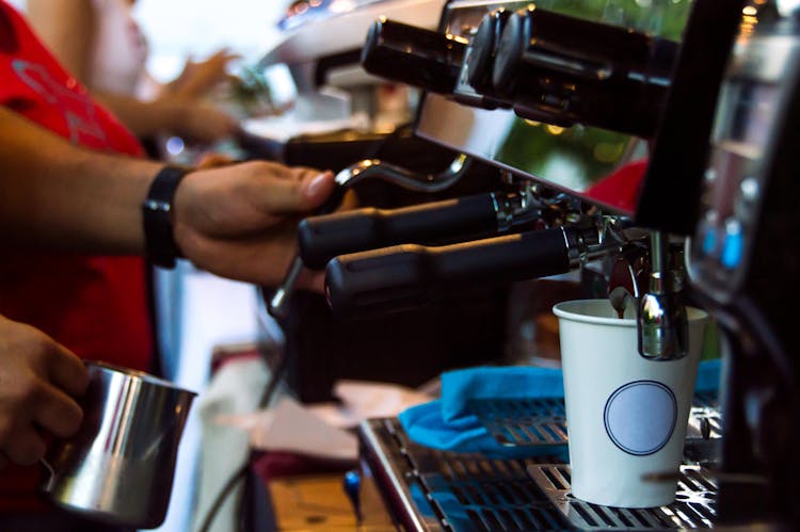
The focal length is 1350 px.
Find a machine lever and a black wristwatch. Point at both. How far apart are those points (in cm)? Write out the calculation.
Machine lever: at (441, 271), depth ≈ 60.1 cm
Black wristwatch: at (162, 216), depth ≈ 94.3 cm
Difference in the image plane ≈ 18.8 cm
Depth difference = 94.3 - 60.1 = 34.2 cm
Total distance = sqrt(difference in the image plane^2 + depth difference^2) = sqrt(18.8^2 + 34.2^2) = 39.0 cm
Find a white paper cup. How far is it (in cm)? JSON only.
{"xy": [623, 406], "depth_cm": 64.9}
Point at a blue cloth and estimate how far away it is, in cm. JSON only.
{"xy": [495, 385], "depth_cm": 81.7}
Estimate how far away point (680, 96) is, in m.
0.531
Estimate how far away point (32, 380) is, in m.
0.722
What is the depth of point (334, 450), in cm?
104.1
